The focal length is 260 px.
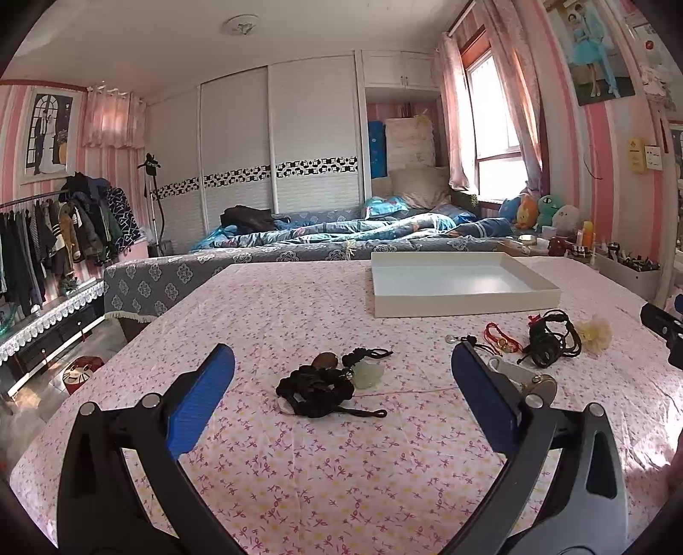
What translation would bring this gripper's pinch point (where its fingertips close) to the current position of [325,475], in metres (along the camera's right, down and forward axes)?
(-0.011, 0.109, 0.015)

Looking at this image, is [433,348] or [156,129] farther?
[156,129]

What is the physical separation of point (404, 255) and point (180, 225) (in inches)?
131.54

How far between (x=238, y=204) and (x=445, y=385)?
309.9 cm

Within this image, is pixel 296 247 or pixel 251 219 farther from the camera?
pixel 251 219

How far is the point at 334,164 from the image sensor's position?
2.701 meters

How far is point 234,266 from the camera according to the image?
0.658 m

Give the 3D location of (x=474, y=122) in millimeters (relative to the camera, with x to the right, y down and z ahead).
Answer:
(1329, -1495, 2075)

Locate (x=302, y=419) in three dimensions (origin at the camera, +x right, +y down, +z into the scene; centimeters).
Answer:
(-3.4, 12.7, 20.2)

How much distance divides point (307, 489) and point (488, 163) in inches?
104.75

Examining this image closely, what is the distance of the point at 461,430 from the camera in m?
0.173

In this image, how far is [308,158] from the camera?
269.1 centimetres

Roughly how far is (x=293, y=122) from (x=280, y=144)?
11.38 inches

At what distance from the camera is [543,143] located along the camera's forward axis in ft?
3.378

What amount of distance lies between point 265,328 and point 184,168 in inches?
131.55

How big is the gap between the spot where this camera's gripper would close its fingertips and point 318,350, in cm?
18.2

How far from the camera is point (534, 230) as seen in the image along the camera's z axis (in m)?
1.154

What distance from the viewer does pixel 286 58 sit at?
226.4cm

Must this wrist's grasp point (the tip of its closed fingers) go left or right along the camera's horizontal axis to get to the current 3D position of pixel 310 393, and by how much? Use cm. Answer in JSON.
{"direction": "left", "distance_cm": 2.5}

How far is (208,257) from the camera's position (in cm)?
95.6

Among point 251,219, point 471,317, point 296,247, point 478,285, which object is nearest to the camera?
point 471,317

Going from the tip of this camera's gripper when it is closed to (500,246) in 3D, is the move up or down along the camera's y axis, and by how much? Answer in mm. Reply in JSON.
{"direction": "up", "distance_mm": 130}

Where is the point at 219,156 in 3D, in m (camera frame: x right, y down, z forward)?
(-1.455, -1.392, 2.704)

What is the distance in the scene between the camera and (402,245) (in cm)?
93.7

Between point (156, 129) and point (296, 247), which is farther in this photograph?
point (156, 129)

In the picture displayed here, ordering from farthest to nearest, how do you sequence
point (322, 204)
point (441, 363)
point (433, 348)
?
point (322, 204) → point (433, 348) → point (441, 363)

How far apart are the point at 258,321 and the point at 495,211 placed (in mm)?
1981
